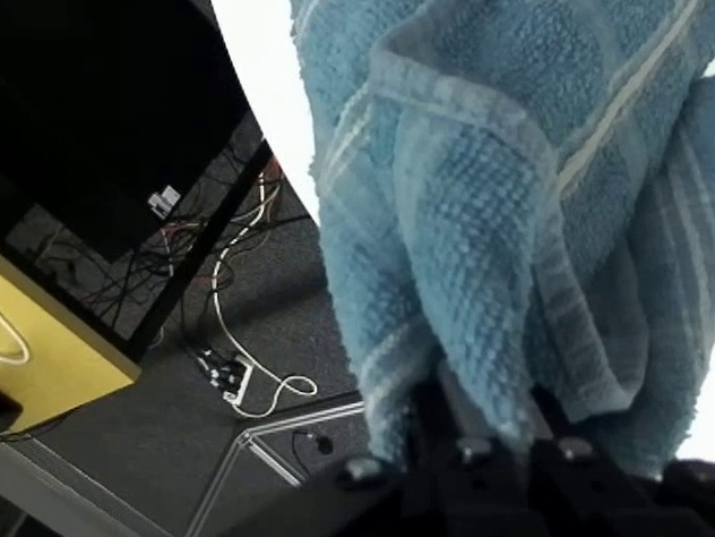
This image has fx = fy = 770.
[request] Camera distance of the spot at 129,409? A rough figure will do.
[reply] around 9 feet
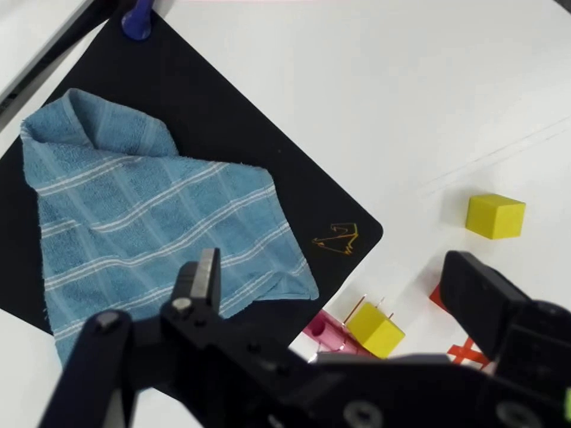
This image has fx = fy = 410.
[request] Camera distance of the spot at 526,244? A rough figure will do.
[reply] around 2 feet
